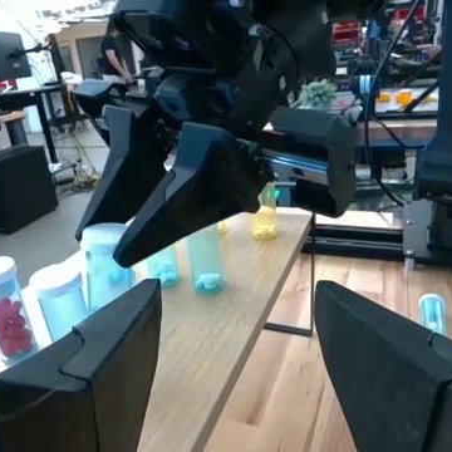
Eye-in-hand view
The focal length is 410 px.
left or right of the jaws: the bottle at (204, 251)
Left.
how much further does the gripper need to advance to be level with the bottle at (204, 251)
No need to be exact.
About 17 centimeters.
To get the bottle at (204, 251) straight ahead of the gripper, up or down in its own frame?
Down.
